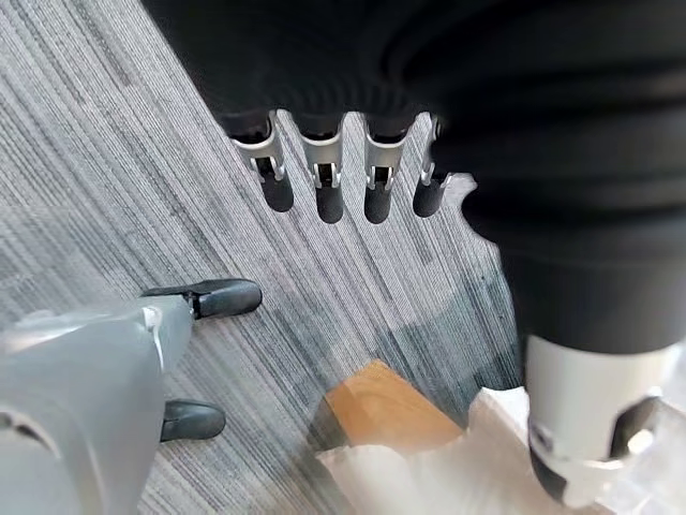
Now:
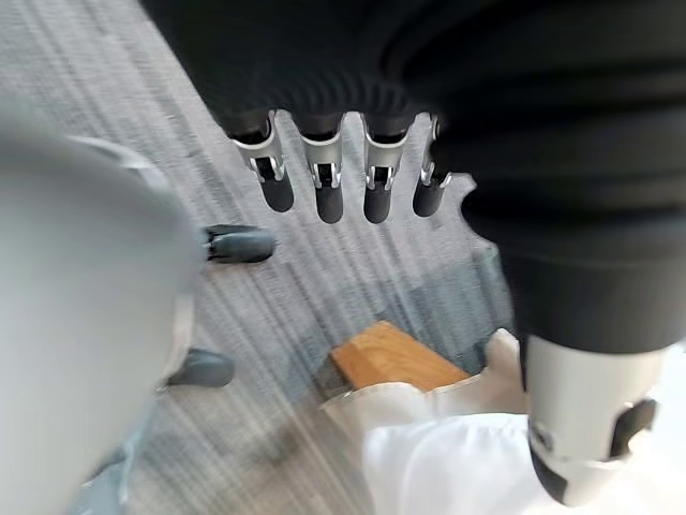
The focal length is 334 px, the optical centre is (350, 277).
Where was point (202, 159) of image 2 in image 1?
[184, 216]
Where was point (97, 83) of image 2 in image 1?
[74, 149]
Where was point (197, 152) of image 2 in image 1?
[180, 210]
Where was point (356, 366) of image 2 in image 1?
[350, 414]
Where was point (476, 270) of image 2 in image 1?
[471, 300]
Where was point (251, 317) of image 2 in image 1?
[241, 367]
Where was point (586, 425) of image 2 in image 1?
on the gripper
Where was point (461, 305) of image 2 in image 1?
[455, 337]
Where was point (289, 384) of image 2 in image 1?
[284, 432]
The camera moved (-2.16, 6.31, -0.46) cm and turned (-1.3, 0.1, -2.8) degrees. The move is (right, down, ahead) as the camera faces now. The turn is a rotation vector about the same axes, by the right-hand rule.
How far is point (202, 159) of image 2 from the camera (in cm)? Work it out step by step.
Match in image 1: (184, 216)
Lens distortion: small
With the camera's turn undone = (184, 216) rotated by (1.3, -0.1, 2.8) degrees = (186, 200)
Parallax in y = 200 - 159 = 41 px
Pixels from centre = 200 - 277 = -77 px
Depth = (focal length * move down - pixels from centre * move ahead) / parallax = (334 * 6.31 - (-77) * (-0.46)) / 41 = (2107.54 - 35.42) / 41 = 2072.12 / 41 = 50.5 cm
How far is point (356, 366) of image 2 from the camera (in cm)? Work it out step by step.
Match in image 1: (350, 414)
Lens distortion: small
With the camera's turn undone = (350, 414) rotated by (1.3, -0.1, 2.8) degrees = (343, 405)
Parallax in y = 405 - 366 = 39 px
Pixels from centre = 405 - 277 = 128 px
Depth = (focal length * move down - pixels from centre * move ahead) / parallax = (334 * 6.31 - 128 * (-0.46)) / 39 = (2107.54 - (-58.88)) / 39 = 2166.42 / 39 = 55.5 cm
